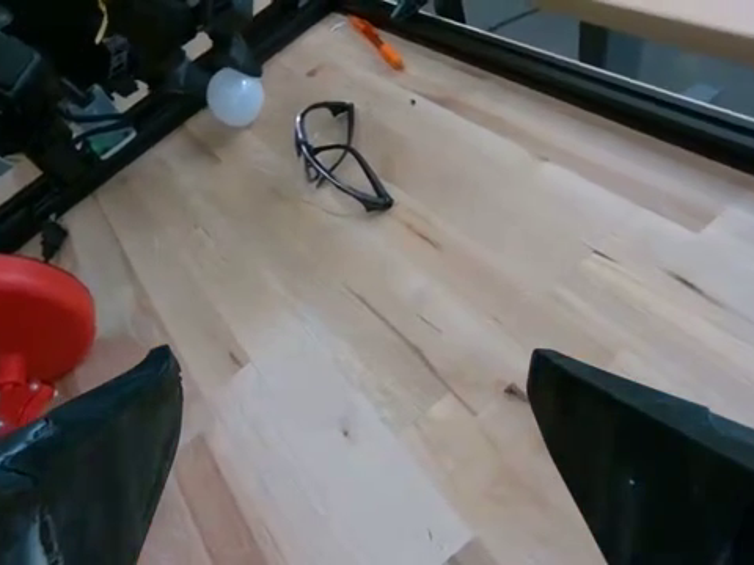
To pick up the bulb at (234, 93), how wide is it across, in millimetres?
55 millimetres
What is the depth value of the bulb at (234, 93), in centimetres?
51.1 centimetres
